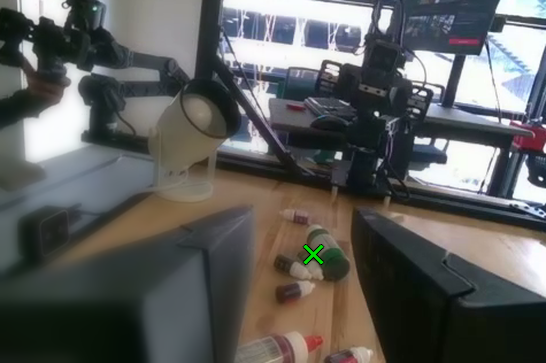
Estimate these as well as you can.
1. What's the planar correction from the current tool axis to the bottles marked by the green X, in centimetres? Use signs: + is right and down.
(+4.1, +23.7)
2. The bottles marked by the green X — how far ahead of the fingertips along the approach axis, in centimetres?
31.6
